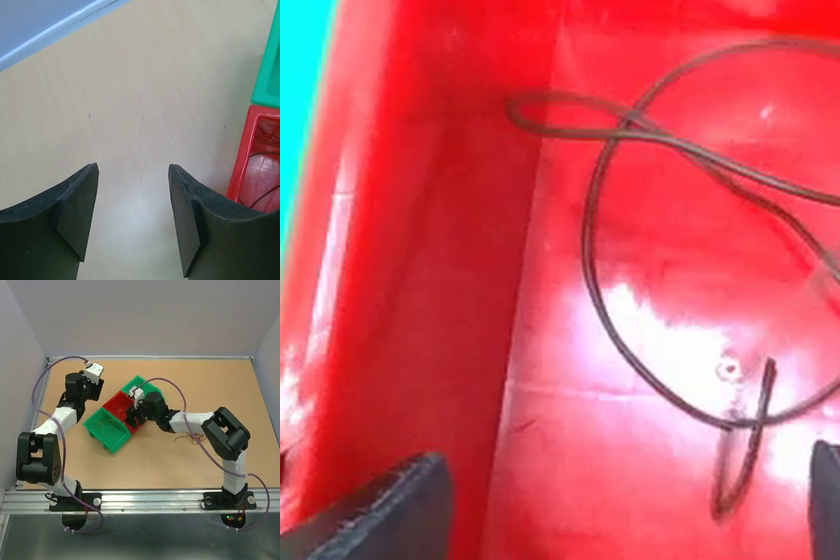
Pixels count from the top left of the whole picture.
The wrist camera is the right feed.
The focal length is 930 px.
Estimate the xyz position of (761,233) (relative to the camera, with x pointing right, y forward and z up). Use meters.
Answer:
(0.045, 0.204, 0.010)

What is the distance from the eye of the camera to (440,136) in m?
0.171

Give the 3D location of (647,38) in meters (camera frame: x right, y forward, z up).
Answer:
(0.021, 0.224, 0.057)

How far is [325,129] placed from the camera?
14.9 cm

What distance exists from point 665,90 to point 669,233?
0.115 feet

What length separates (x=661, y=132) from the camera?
0.216 m

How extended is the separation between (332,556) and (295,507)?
36 millimetres

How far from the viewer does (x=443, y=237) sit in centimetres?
17.4

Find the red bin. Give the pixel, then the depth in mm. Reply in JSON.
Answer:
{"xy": [457, 205], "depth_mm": 179}

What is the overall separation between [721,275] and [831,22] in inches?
2.45

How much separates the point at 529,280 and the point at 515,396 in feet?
0.089

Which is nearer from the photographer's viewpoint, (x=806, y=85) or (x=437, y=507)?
(x=437, y=507)

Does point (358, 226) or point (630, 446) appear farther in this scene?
point (630, 446)

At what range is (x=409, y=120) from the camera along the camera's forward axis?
0.159 meters

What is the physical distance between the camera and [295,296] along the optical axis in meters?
0.142

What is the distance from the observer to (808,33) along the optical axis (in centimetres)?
21.3

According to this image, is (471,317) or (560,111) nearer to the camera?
(471,317)

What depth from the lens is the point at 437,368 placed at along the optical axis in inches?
6.88
